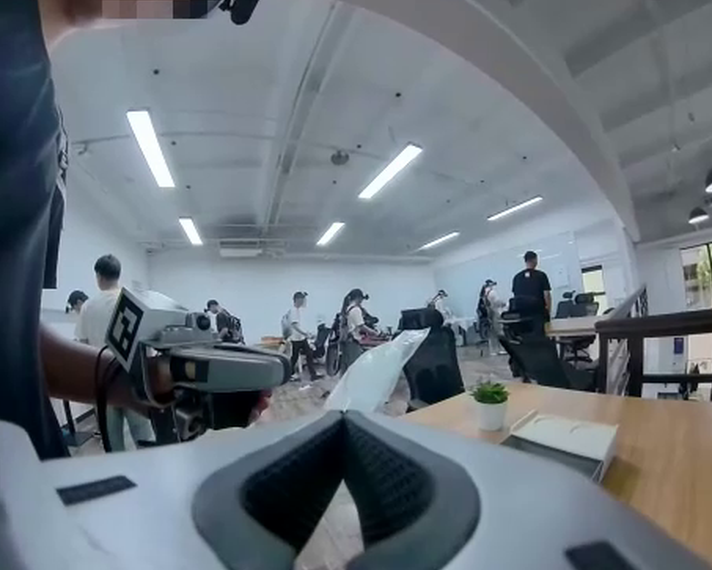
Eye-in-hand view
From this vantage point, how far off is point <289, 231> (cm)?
Looks like 544.6 cm.

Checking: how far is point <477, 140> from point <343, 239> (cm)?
It's about 371.5 cm.

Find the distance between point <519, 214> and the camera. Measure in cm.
500.0 cm.

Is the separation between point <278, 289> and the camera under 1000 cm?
yes

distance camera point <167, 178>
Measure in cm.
206.7 cm, roughly.

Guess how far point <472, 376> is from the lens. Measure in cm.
The camera is 345.1 cm from point <472, 376>.

